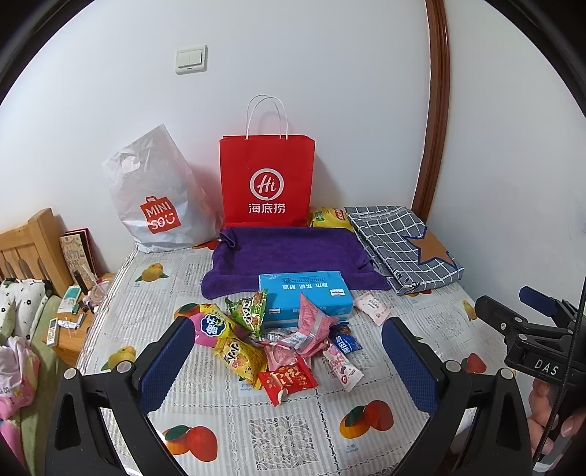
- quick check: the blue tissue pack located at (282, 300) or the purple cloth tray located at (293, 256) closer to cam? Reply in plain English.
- In the depth comparison of the blue tissue pack located at (282, 300) and the purple cloth tray located at (293, 256), the closer one is the blue tissue pack.
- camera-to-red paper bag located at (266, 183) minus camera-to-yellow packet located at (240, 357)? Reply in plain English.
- Relative to the yellow packet located at (240, 357), the red paper bag located at (266, 183) is further back by 25.6 centimeters.
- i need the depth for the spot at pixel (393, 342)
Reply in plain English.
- In camera coordinates, the spot at pixel (393, 342) has a depth of 9.3 centimeters.
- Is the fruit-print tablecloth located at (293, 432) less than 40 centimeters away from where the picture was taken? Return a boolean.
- true
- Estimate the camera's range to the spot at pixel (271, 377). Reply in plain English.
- The image puts the spot at pixel (271, 377) at a depth of 27.0 centimeters.
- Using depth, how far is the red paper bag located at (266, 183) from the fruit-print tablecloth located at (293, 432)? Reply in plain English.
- The distance from the red paper bag located at (266, 183) to the fruit-print tablecloth located at (293, 432) is 51.2 centimeters.
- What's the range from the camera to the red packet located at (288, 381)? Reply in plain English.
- The estimated depth of the red packet located at (288, 381) from the camera is 26.2 centimeters.
